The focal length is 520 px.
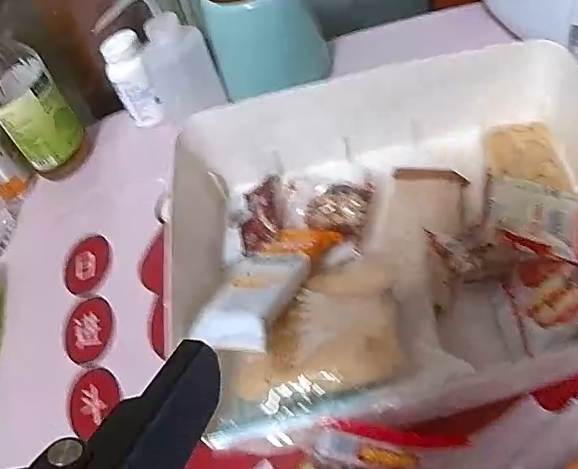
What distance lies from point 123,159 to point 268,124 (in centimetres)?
19.6

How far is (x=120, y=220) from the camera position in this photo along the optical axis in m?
0.466

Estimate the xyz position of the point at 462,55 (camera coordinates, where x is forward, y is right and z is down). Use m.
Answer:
(0.355, 0.127, -0.135)

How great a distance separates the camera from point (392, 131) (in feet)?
1.345

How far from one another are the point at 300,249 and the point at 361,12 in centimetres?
36.4

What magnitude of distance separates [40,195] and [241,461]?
36.3cm

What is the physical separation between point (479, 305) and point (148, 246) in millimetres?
276

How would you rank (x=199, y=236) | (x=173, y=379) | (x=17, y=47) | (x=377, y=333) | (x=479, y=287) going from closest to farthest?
(x=173, y=379)
(x=377, y=333)
(x=479, y=287)
(x=199, y=236)
(x=17, y=47)

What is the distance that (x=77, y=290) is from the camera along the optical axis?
433 millimetres

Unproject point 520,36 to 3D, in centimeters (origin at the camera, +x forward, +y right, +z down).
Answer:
(45.3, 22.7, -20.1)

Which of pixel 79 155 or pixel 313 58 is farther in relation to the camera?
pixel 79 155

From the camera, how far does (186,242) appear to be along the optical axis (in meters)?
0.341

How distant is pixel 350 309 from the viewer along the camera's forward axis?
0.286 metres

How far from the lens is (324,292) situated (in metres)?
0.313

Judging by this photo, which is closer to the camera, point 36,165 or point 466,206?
point 466,206

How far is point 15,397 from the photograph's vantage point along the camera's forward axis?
0.389 m

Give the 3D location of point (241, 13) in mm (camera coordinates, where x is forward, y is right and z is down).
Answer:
(410, -47, -185)

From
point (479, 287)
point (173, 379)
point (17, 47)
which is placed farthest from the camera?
point (17, 47)

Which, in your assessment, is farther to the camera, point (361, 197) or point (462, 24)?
point (462, 24)

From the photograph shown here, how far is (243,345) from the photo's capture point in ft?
0.923

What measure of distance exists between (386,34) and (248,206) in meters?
0.260

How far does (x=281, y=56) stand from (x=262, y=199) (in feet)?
0.462

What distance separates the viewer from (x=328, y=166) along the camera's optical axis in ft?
1.411
